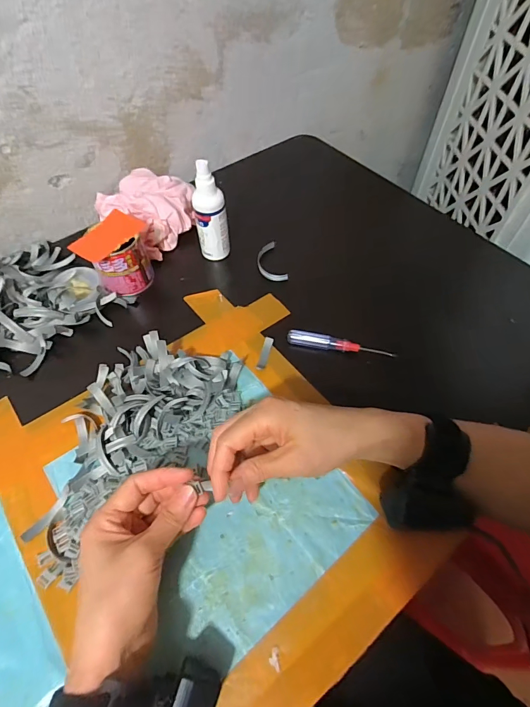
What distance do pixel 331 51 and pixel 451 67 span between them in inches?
11.86

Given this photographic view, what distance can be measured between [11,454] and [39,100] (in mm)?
397

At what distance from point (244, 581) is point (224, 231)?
393 mm

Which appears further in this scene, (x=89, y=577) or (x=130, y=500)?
(x=130, y=500)

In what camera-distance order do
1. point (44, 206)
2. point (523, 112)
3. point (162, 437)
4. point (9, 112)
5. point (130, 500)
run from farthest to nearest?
point (523, 112) → point (44, 206) → point (9, 112) → point (162, 437) → point (130, 500)

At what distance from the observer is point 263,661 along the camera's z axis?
0.281 m

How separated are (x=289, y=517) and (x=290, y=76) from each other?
2.163 feet

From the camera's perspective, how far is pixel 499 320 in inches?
20.65

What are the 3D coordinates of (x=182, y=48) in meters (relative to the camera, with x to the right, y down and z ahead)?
(-0.107, -0.397, 0.487)

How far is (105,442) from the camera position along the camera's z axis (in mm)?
364

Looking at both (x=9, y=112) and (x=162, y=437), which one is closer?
(x=162, y=437)

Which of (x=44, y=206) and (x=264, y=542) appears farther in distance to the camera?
(x=44, y=206)

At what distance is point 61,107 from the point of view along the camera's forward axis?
447 mm

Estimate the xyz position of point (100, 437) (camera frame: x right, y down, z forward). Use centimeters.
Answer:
(-15.8, 8.1, 36.1)

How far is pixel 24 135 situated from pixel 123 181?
12.9cm

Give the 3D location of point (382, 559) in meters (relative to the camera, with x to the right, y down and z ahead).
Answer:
(0.100, 0.175, 0.318)

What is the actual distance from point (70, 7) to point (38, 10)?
0.108 feet

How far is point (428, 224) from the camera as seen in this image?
63.7 cm

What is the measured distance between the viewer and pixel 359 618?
299 mm

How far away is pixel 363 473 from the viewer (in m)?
0.363

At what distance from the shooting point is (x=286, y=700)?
0.274m

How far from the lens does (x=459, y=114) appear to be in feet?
2.415

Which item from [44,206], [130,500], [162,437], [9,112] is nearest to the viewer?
[130,500]
